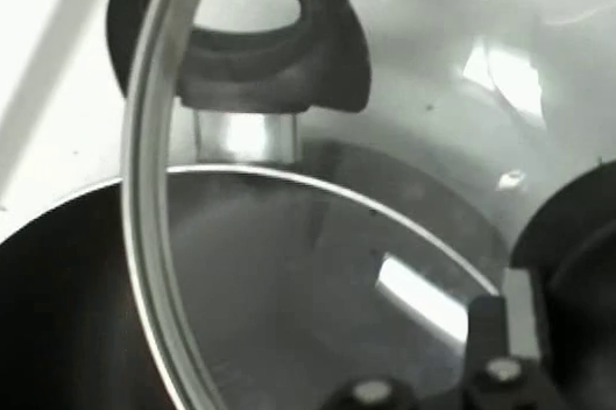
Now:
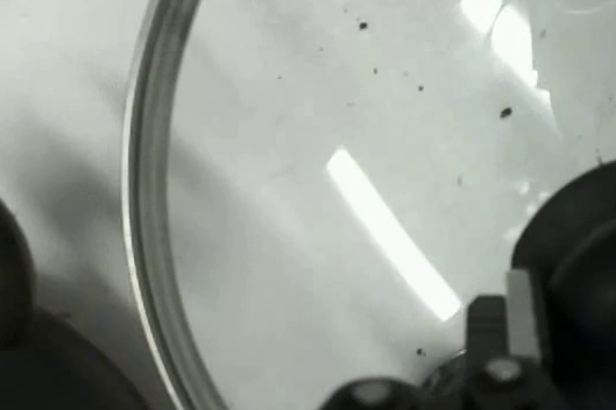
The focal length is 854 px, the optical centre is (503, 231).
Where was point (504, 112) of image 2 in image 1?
out of view
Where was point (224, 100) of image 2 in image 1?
out of view
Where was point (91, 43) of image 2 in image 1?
out of view
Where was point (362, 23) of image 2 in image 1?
out of view
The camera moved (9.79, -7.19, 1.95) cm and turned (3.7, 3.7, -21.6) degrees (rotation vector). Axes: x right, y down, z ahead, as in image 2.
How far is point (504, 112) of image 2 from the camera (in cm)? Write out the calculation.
Same point in image 1: out of view, so can't triangulate
Depth by eye ≈ 32.6 cm
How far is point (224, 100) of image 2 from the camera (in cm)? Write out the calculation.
Same point in image 1: out of view, so can't triangulate
Depth by eye ≈ 33.3 cm
